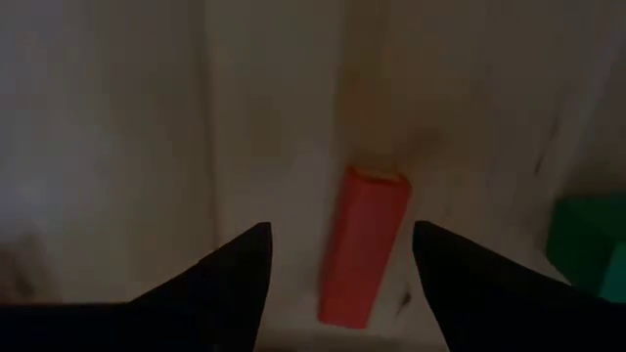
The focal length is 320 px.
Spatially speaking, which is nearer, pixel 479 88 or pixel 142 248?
pixel 479 88

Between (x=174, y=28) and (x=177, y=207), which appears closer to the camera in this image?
(x=174, y=28)

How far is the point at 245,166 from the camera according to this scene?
0.417ft

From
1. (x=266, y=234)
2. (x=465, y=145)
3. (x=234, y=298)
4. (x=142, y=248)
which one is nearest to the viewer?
(x=234, y=298)

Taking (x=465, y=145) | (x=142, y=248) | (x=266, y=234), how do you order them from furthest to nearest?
1. (x=142, y=248)
2. (x=465, y=145)
3. (x=266, y=234)

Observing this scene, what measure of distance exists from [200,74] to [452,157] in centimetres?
9.8

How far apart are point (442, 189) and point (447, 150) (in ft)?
0.055

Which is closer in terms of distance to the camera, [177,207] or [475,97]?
[475,97]

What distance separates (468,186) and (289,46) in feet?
0.282

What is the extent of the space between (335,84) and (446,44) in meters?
0.038

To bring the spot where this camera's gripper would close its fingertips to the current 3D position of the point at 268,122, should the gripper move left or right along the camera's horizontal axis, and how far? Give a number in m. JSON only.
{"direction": "left", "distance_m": 0.028}

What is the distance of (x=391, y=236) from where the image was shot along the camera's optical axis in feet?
0.396

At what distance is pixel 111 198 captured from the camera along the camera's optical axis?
0.137m

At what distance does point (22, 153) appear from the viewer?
13.0 centimetres

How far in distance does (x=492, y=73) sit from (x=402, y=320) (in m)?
0.120

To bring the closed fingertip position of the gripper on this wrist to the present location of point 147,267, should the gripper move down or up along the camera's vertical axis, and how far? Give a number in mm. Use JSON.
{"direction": "down", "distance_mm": 24}

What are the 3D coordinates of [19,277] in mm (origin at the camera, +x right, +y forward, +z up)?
(-152, 161, -51)

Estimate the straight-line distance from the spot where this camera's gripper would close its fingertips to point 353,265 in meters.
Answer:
0.024

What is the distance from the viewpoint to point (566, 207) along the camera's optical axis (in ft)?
0.402

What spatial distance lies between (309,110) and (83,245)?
0.418 ft

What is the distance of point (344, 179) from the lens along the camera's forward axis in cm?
12.6

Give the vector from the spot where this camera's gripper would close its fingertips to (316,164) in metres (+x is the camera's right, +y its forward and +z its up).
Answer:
(-0.010, 0.015, 0.025)

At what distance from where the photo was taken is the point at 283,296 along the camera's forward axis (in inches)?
6.15

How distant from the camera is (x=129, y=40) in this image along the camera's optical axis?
0.357ft

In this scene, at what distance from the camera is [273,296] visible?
0.157m

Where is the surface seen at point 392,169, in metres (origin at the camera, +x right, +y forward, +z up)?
(0.030, 0.124, 0.004)

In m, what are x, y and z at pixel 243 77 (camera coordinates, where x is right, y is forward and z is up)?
(-0.026, 0.112, 0.036)
